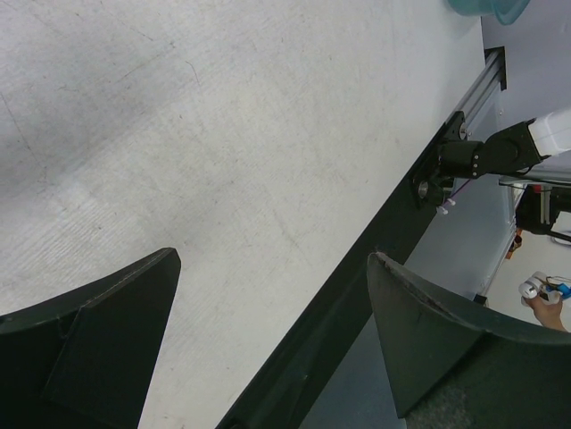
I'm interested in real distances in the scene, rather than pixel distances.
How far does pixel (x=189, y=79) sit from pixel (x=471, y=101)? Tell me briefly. Looks like 579 millimetres.
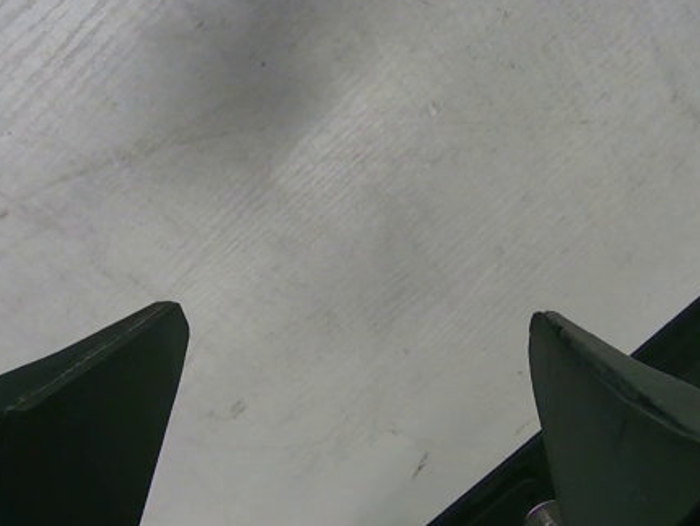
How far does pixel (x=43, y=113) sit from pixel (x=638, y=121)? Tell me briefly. Looks like 249 millimetres.
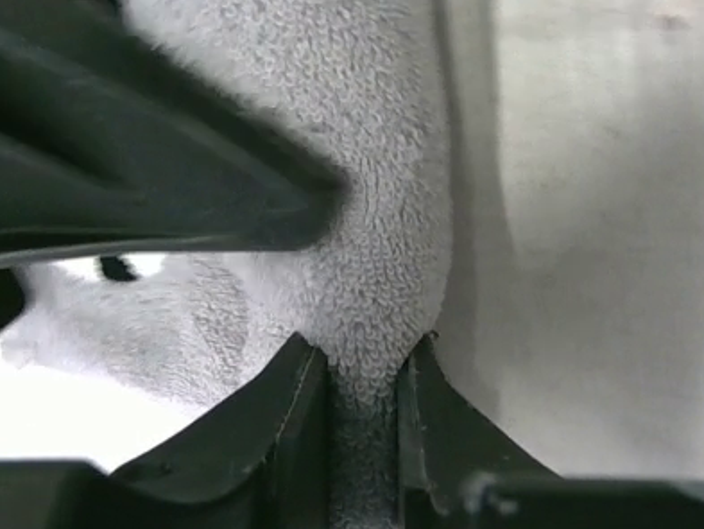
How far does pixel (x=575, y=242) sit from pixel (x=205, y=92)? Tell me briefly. Looks like 74 millimetres.
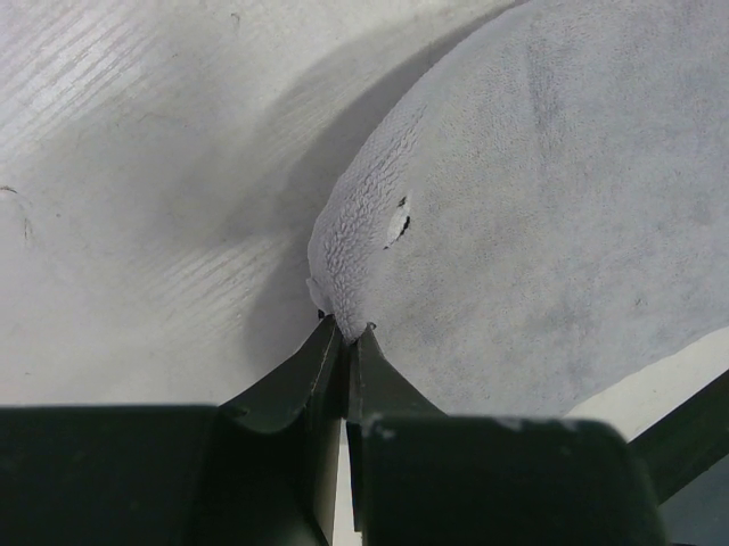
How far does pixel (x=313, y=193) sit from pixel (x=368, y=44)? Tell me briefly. Looks like 58 millimetres.
